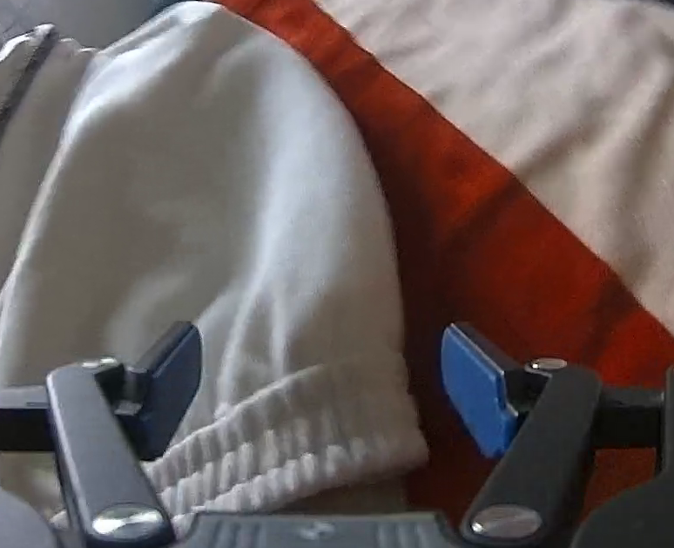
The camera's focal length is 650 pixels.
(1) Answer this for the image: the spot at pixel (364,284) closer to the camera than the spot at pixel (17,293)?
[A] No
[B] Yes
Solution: B
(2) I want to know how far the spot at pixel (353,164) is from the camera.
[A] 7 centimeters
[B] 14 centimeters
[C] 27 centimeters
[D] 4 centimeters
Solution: C
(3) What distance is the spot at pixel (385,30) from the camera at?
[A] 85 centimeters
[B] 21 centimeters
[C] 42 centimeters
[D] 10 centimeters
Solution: C
